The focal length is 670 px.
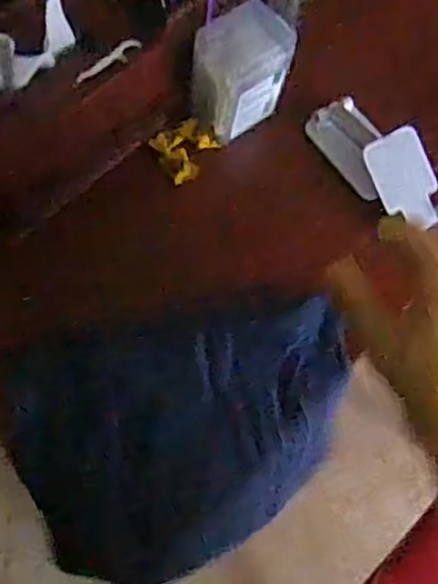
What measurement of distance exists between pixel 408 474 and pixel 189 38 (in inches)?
32.06

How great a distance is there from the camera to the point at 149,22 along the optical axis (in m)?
0.652

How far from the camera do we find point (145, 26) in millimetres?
654

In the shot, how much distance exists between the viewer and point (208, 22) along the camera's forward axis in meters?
0.666

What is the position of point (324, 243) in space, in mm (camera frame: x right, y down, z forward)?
(131, -55, 860)

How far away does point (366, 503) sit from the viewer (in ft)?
3.883

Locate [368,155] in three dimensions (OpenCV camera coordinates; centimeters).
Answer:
(14.1, -12.6, 66.8)

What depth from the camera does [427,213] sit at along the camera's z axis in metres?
0.678

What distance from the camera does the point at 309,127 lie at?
0.723 metres

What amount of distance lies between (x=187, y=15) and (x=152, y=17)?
35mm

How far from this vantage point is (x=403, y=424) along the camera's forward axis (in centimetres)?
114.3

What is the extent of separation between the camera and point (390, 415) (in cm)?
115.5

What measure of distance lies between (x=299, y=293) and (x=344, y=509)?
528 millimetres

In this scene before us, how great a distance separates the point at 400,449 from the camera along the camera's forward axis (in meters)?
1.146

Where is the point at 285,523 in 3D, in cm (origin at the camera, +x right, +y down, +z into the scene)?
(12.4, 43.6, 121.8)
